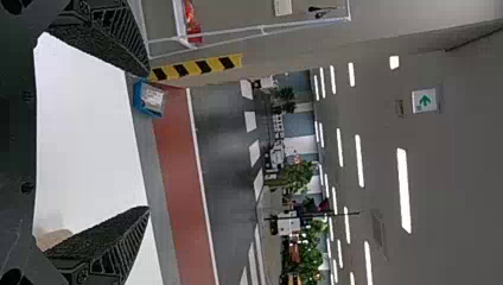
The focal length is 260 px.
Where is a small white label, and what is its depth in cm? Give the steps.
Position in the image: (425, 103)
Edges: (423, 89), (425, 112)
Size in pixels = sqrt((425 - 423)^2 + (112 - 89)^2) = 23 px
Actual size ≈ 23.5 cm
Depth = focal length * actual size / size in pixels = 260 * 23.5 / 23 = 265.7 cm
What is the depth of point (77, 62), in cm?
39.3
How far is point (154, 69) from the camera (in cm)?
208.0
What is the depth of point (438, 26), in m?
1.744
